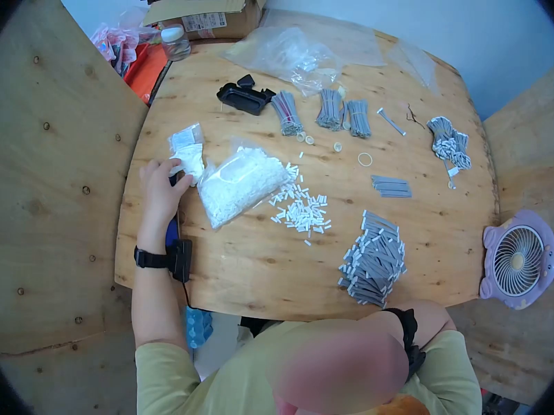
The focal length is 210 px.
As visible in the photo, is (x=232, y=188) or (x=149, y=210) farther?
(x=232, y=188)

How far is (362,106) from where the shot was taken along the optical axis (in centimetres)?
40.5

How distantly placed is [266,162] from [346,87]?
309 millimetres

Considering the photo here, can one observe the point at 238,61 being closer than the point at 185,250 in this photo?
No

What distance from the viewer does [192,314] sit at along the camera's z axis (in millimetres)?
783

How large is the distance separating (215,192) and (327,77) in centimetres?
37.8

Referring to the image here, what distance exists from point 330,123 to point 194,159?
275mm

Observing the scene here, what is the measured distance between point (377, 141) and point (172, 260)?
472 mm

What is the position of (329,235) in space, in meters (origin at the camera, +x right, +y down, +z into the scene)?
(0.097, 0.052, 0.385)

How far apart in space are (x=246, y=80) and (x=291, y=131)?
18.3 centimetres

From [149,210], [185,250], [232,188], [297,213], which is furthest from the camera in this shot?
[297,213]

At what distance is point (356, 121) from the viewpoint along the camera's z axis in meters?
0.399

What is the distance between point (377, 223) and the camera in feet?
1.256

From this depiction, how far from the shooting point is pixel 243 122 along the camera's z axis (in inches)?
16.54

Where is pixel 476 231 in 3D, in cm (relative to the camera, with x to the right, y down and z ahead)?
(57.4, 7.6, 40.4)

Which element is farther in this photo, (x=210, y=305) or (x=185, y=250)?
(x=210, y=305)

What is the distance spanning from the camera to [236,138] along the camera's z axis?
16.17 inches

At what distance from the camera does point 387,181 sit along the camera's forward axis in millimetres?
404

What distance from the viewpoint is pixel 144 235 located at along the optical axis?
0.866 ft

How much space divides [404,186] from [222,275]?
41.7cm

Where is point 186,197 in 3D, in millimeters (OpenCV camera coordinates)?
(-175, -19, 387)

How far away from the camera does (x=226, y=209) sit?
355mm

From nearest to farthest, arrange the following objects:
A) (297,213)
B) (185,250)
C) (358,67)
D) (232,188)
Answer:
(185,250)
(232,188)
(297,213)
(358,67)
